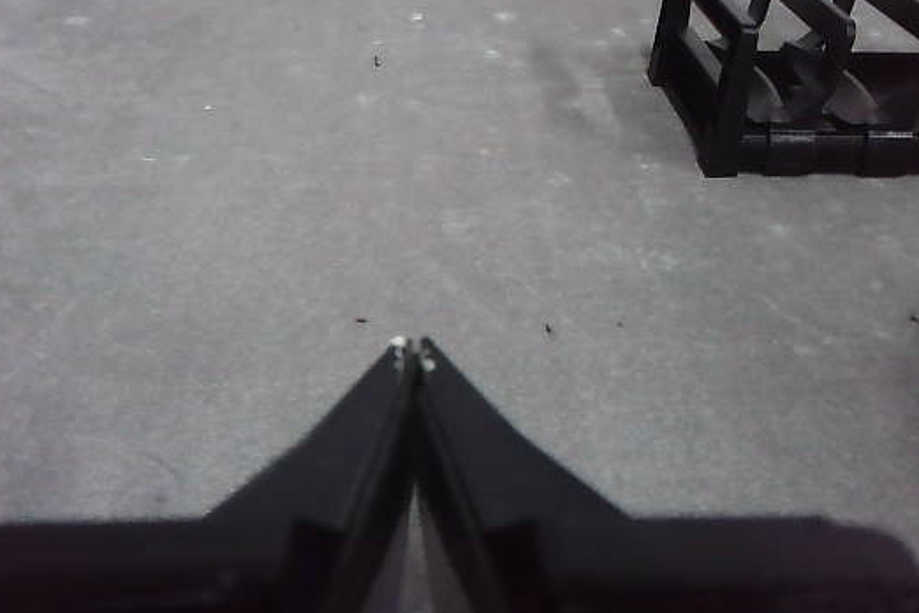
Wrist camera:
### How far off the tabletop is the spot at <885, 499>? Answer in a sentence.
Measured up from the tabletop, the spot at <885, 499> is at 0 mm.

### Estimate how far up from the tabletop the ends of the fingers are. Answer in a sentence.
The tool tip's height over the tabletop is 118 mm.

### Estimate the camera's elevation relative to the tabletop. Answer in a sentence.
The lens's height over the tabletop is 216 mm.

